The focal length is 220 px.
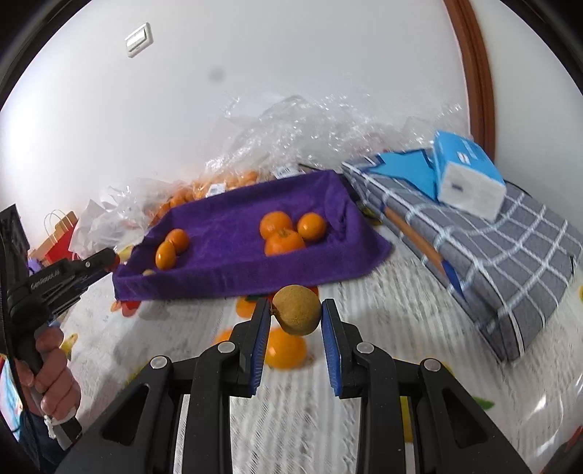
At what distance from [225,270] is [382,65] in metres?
0.52

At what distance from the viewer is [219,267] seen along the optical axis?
21.5cm

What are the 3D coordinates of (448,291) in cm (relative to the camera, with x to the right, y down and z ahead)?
(13.5, 3.8, 16.2)

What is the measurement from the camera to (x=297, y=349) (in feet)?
0.48

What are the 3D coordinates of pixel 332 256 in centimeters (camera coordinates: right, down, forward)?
(3.4, 0.8, 20.0)

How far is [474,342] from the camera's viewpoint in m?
0.12

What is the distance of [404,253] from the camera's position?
8.60 inches

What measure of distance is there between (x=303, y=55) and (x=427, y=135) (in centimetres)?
31.9

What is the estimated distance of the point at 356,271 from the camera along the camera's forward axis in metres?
0.20

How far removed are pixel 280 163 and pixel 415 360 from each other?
394 mm

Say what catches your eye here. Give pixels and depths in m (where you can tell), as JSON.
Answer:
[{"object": "grey checked cushion", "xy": [503, 233]}, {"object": "brown kiwi", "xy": [297, 314], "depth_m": 0.109}]

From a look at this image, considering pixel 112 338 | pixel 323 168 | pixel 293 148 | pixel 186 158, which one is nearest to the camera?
pixel 112 338

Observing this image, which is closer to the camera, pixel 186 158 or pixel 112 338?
pixel 112 338

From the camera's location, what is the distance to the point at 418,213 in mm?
189

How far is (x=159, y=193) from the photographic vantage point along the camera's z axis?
1.431 feet

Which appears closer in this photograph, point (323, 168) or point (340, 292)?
point (340, 292)

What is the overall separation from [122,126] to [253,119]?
420 mm

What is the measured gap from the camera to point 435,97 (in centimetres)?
36.3
